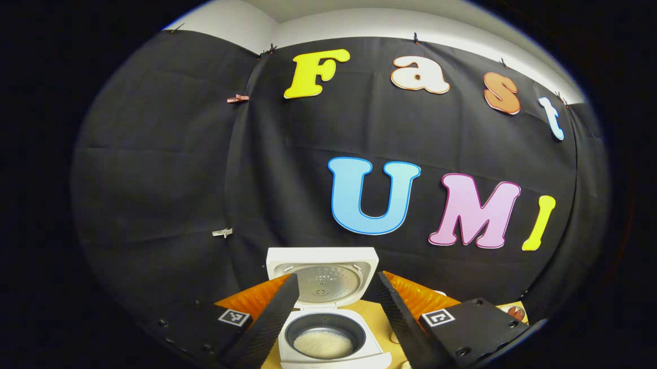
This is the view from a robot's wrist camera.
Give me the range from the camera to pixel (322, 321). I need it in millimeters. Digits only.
358
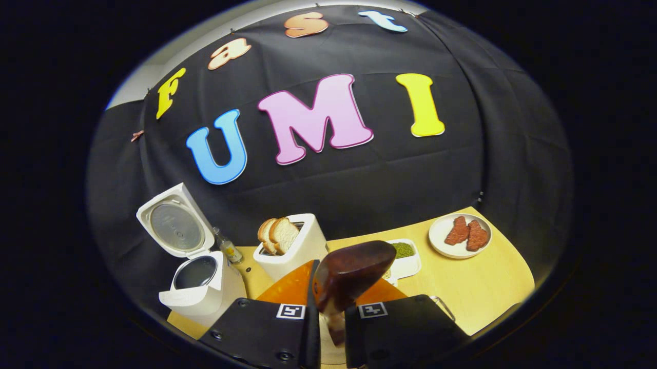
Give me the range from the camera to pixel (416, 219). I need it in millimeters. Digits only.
624
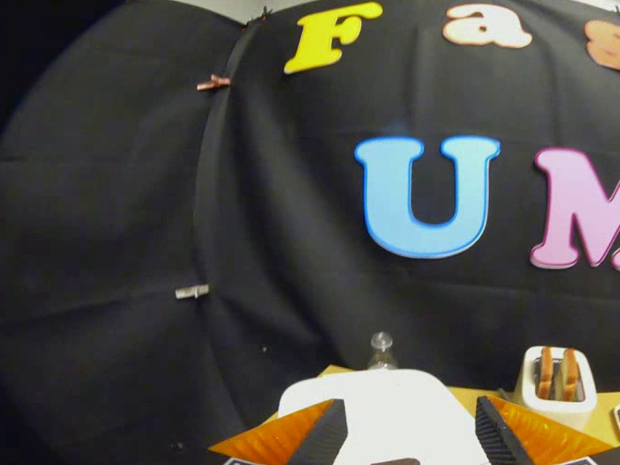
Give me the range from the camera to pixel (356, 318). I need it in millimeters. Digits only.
678
